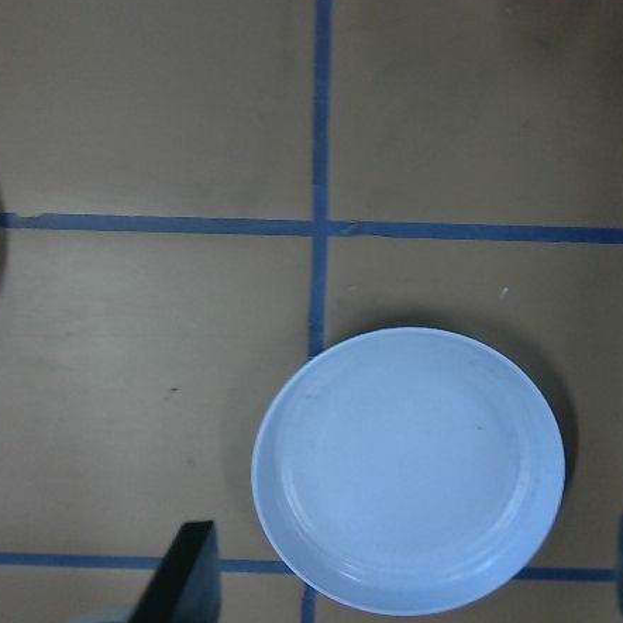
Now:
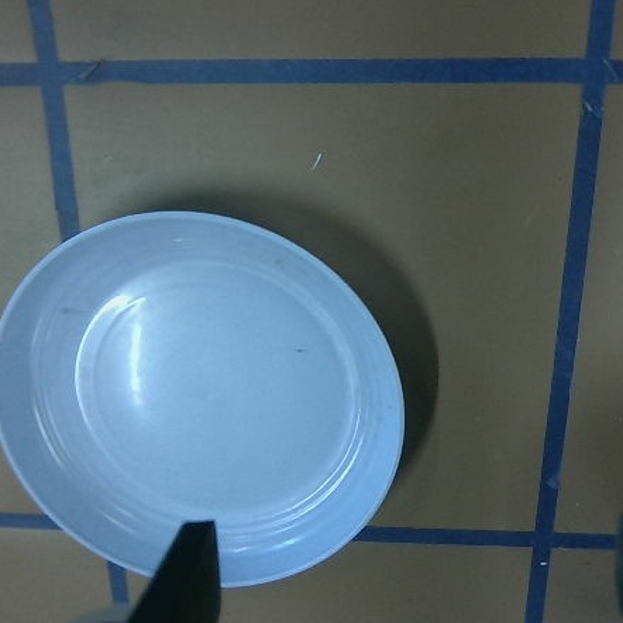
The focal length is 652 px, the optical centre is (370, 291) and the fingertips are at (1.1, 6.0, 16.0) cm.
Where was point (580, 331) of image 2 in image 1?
out of view
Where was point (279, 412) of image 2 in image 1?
[459, 475]
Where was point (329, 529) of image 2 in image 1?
[491, 569]
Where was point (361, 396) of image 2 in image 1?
[524, 463]
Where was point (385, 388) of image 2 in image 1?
[545, 456]
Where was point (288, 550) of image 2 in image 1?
[460, 586]
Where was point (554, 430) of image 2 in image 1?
out of view
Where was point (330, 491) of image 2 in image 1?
[494, 538]
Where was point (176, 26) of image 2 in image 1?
[415, 200]
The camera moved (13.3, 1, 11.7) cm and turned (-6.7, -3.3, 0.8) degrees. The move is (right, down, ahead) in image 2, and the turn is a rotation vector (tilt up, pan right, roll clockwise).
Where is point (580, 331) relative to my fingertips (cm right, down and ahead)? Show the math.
In image 1: out of view, so can't triangulate
Estimated depth ≈ 31.3 cm
Right of the camera = (x - centre x) × depth / focal length = (580 - 370) × 31.3 / 652 = 10.1 cm
Down from the camera = (y - centre y) × depth / focal length = (331 - 291) × 31.3 / 652 = 1.9 cm
From the fingertips = (right, down, depth) - fingertips = (10.1, 1.9, 31.3) - (1.1, 6.0, 16.0) = (9.0, -4.1, 15.3) cm
Would the fingertips close on that exact spot? no
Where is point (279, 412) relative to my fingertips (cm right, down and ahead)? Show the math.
In image 1: (459, 475)
Lens distortion: small
Corrected for the turn = (459, 475) rotated by (6.7, 3.3, -0.8) degrees = (497, 395)
Disparity in x = 497 - 279 = 218 px
Pixels from centre = 497 - 370 = 127 px
Depth = (focal length × move right - pixels from centre × move ahead) / disparity = (652 × 13.3 - 127 × 11.7) / 218 = (8671.6 - 1485.9) / 218 = 7185.7 / 218 = 33.0 cm
Right of the camera = (x - centre x) × depth / focal length = (279 - 370) × 33.0 / 652 = -4.6 cm
Down from the camera = (y - centre y) × depth / focal length = (412 - 291) × 33.0 / 652 = 6.1 cm
From the fingertips = (right, down, depth) - fingertips = (-4.6, 6.1, 33.0) - (1.1, 6.0, 16.0) = (-5.7, 0.1, 17.0) cm
Would the fingertips close on that exact spot? no
